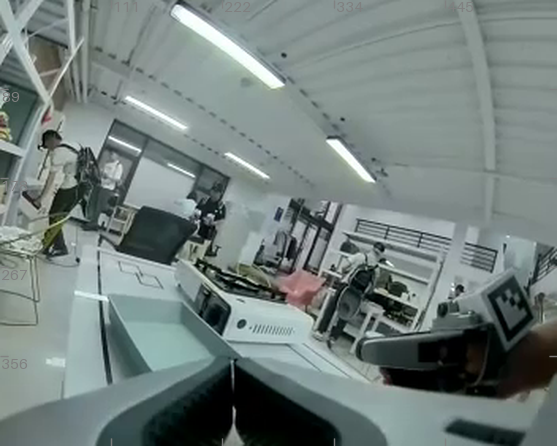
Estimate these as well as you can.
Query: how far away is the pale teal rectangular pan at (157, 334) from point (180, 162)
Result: 14.5 feet
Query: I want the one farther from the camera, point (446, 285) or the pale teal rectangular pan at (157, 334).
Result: Point (446, 285)
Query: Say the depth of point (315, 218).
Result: 15.8 feet
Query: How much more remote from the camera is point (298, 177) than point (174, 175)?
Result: 2.5 feet
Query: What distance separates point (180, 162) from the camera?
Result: 13.8 feet
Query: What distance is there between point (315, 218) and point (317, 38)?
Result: 10.8 feet
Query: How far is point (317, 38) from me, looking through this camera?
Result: 6.4 feet
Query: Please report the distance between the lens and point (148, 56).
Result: 8.6 feet
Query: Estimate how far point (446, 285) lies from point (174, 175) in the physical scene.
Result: 16.9 feet
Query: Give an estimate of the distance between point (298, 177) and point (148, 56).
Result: 11.1 feet
